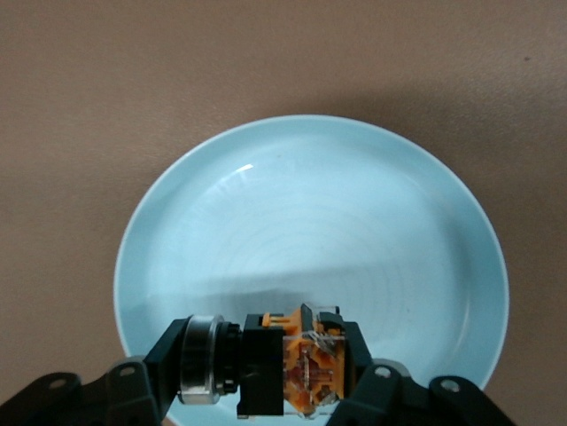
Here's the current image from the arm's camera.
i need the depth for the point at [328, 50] About 15.4 centimeters from the camera.
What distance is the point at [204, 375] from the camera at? It's about 12.7 centimeters away.
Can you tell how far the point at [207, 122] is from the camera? About 16.5 centimeters from the camera.
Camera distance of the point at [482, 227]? Approximately 14.8 centimeters.
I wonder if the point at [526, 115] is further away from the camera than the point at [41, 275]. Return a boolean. false
